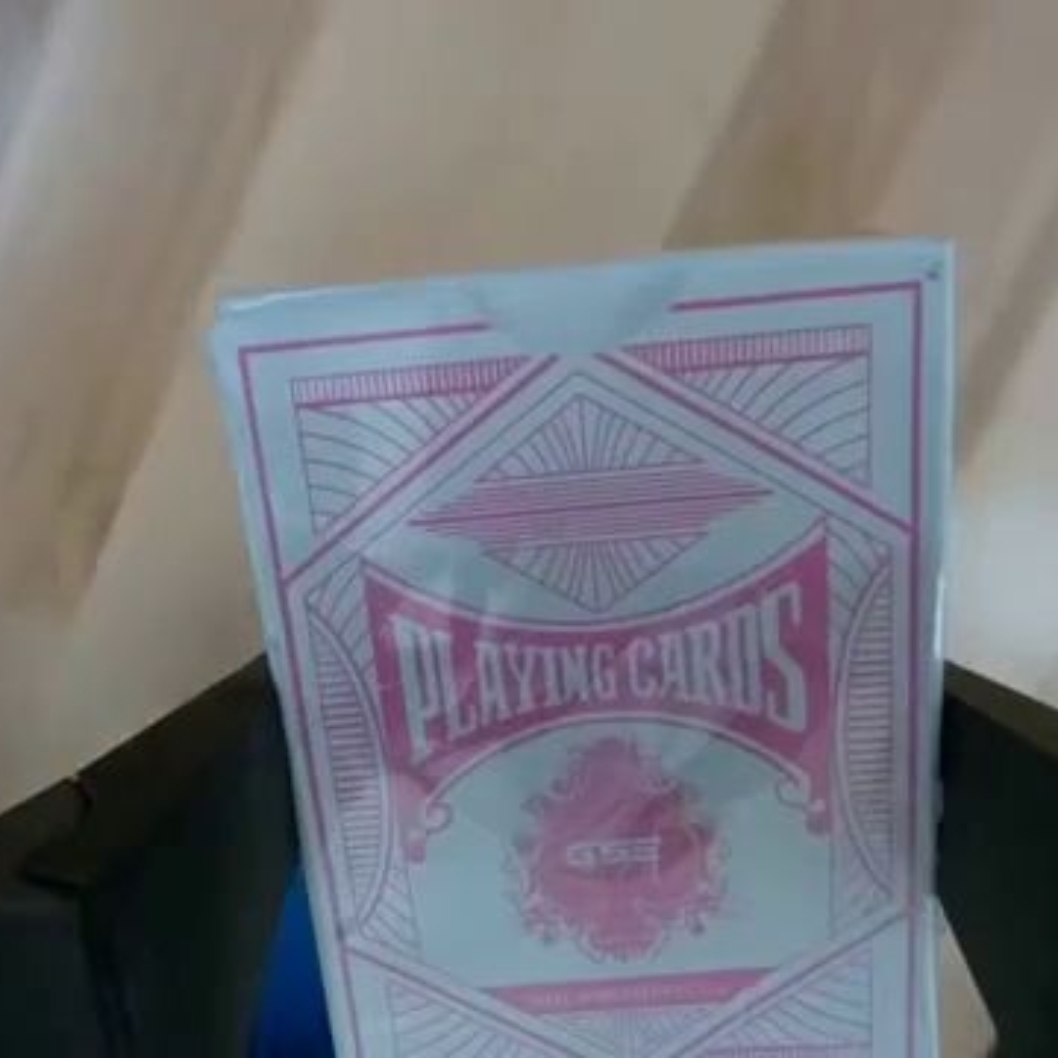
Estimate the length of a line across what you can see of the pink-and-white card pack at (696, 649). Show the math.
Physical span ~ 6.5 cm
Opposite edges: (268, 649), (938, 649)
Span in the image = 938 - 268 = 670 px
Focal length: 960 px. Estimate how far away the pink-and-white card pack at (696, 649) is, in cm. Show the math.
Distance from the camera = focal length * physical span / span in the image = 960 * 6.5 / 670 = 9.3 cm
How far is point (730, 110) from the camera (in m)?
0.218
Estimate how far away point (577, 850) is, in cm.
9.8
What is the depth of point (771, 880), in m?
0.099
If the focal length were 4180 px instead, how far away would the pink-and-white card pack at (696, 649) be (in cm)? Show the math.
Distance from the camera = focal length * physical span / span in the image = 4180 * 6.5 / 670 = 40.6 cm
